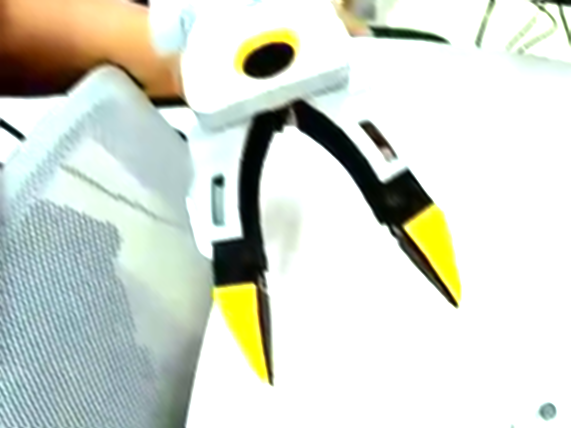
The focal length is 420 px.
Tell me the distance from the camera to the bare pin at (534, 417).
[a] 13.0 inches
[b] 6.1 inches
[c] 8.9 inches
[b] 6.1 inches

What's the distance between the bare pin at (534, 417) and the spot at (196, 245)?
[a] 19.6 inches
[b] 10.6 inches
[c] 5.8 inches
[b] 10.6 inches

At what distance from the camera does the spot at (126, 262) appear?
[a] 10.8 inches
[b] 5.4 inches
[a] 10.8 inches

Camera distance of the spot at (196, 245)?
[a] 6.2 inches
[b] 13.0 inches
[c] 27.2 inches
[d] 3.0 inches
[b] 13.0 inches

